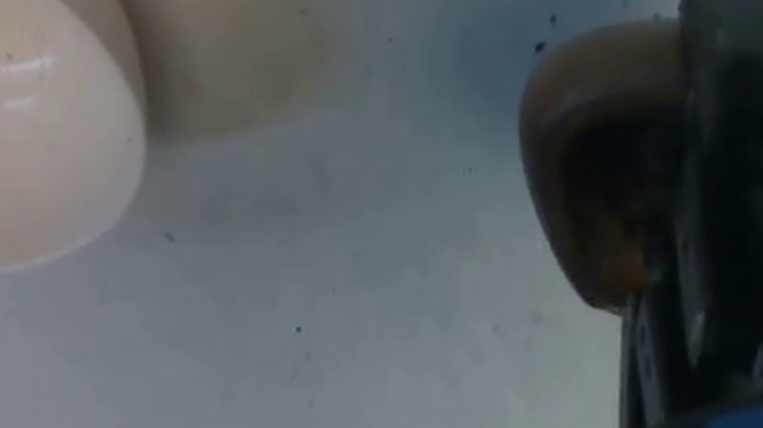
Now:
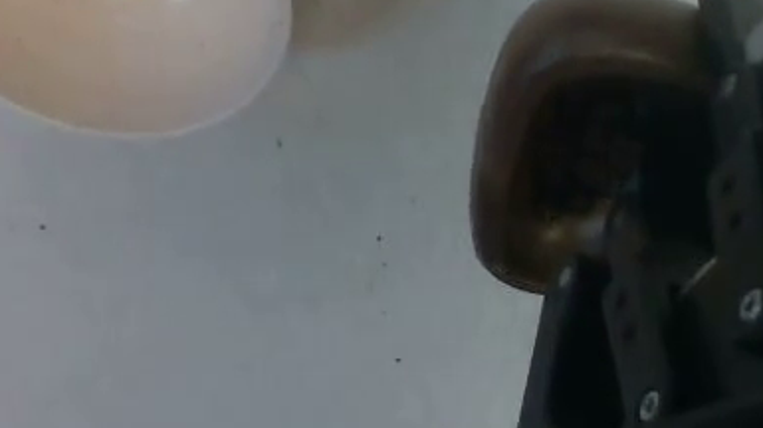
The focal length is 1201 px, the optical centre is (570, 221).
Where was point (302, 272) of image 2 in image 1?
[213, 365]
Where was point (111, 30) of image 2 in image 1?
out of view
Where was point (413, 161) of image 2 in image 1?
[329, 249]
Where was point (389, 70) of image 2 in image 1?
[291, 156]
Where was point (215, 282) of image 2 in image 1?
[114, 380]
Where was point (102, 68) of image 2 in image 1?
out of view
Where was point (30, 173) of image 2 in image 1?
out of view
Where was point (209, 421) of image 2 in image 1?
out of view
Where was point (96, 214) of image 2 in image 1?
out of view
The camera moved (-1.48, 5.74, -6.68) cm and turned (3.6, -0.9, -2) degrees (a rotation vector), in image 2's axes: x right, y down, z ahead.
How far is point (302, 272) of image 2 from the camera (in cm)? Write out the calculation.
Same point in image 1: (213, 365)
Lens distortion: small
With the camera's turn undone = (213, 365) rotated by (-3.6, 0.9, 2) degrees = (224, 429)
Disparity in y = 429 - 272 = 157 px
Pixels from centre = 429 - 221 = 208 px
Depth = (focal length * move down - pixels from centre * move ahead) / disparity = (1201 * 5.74 - 208 * (-6.68)) / 157 = (6893.74 - (-1389.44)) / 157 = 8283.18 / 157 = 52.8 cm
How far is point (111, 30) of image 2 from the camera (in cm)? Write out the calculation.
Same point in image 1: out of view, so can't triangulate
Depth ≈ 42.3 cm
